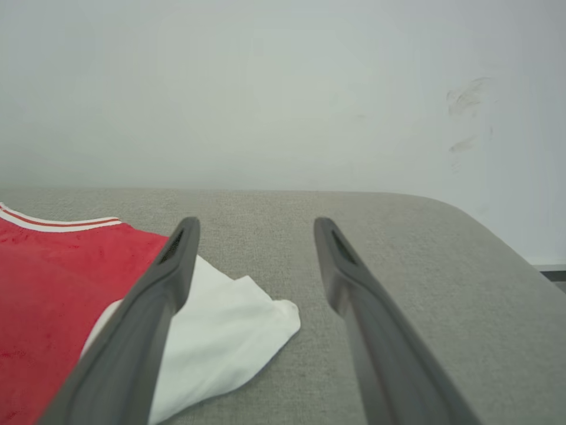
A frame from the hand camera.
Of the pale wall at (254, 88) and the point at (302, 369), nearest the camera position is the point at (302, 369).
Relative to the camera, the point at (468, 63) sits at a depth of 50 cm.
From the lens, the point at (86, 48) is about 42 cm away.
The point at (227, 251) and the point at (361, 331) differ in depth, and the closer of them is the point at (361, 331).
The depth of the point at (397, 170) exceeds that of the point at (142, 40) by 16 cm.
